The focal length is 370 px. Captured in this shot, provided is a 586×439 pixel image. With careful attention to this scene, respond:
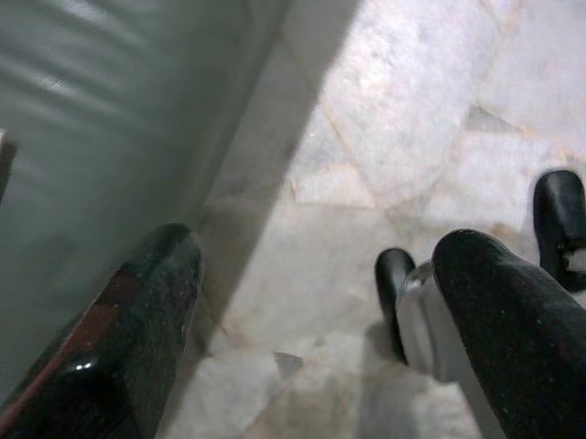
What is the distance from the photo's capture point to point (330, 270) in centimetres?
62.5

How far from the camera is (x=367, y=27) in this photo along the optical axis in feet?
1.940

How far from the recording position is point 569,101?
1.871ft

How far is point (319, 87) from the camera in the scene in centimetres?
60.5

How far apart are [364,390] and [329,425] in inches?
3.53

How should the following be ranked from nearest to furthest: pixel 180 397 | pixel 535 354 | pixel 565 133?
pixel 535 354, pixel 565 133, pixel 180 397

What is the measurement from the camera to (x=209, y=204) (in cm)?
63.0

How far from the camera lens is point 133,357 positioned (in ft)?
0.199

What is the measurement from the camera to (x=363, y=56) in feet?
1.954

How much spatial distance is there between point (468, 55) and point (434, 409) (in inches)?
22.95

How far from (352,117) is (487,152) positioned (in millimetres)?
222

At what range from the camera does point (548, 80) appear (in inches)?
22.51

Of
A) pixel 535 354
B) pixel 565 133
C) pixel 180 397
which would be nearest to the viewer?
pixel 535 354

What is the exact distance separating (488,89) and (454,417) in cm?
54.3

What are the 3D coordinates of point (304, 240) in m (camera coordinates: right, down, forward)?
(0.015, 0.035, 0.624)

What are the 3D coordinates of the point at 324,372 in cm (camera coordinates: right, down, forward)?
(4.9, 26.2, 63.5)

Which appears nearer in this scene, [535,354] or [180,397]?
[535,354]

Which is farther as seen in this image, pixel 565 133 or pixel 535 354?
pixel 565 133

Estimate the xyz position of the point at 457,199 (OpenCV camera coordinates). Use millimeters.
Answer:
(261, -31, 601)

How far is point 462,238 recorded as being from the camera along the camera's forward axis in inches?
3.75

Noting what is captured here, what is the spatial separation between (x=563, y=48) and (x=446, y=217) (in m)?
0.309

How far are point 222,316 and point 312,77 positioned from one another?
42.8 cm
